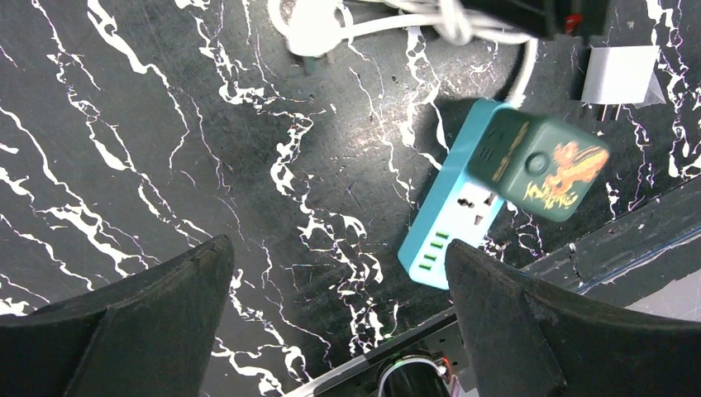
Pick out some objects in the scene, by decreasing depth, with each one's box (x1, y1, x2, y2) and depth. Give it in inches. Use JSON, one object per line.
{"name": "blue white power strip", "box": [398, 100, 510, 289], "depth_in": 11.2}
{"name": "white power adapter", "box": [581, 45, 659, 121], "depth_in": 10.6}
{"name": "white power plug", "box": [285, 0, 343, 57], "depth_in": 9.9}
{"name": "dark green plug adapter", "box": [468, 109, 609, 222], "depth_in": 8.5}

